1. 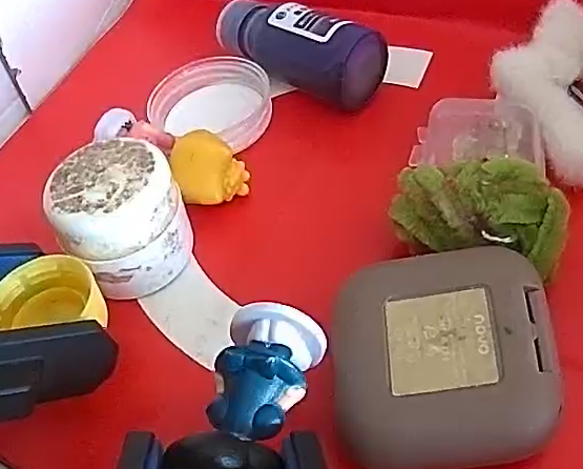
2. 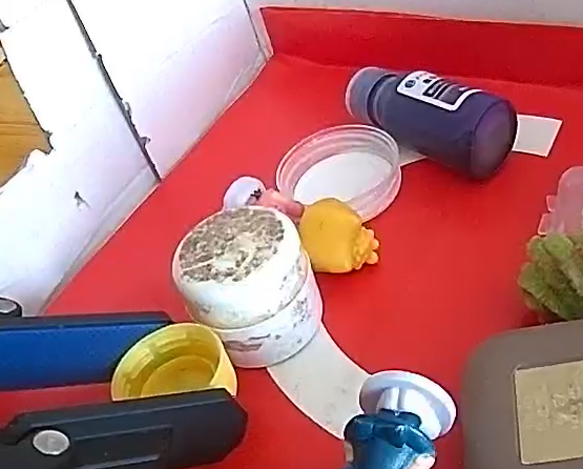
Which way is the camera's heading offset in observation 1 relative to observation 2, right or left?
right

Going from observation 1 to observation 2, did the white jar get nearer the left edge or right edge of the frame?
right edge

